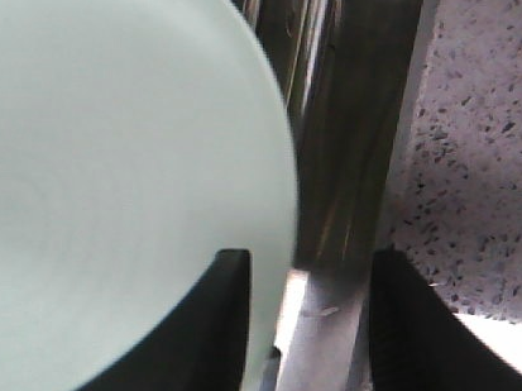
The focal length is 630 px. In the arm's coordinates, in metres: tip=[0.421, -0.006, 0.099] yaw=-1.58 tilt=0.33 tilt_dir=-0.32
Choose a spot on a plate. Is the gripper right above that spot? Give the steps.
Plate: pixel (100, 133)
Spot straight below the gripper: (294, 250)
Gap right in the image ≈ -0.053 m
Gap up in the image ≈ 0.029 m
Image right, in the arm's axes = (cos(yaw), sin(yaw)) = (cos(-1.58), sin(-1.58)) = (-0.009, -1.000)
Image up, in the arm's axes = (-sin(yaw), cos(yaw)) = (1.000, -0.009)
Move = gap right × image right + gap up × image up = -0.053 × (-0.009, -1.000) + 0.029 × (1.000, -0.009) = (0.029, 0.053) m
Goal = tip + move = (0.421, -0.006) + (0.029, 0.053) = (0.450, 0.047) m
Distance to move = √(0.029² + 0.053²) = 0.060 m
Lined up (within 0.02 m)? 0.060 ≥ 0.02, so no
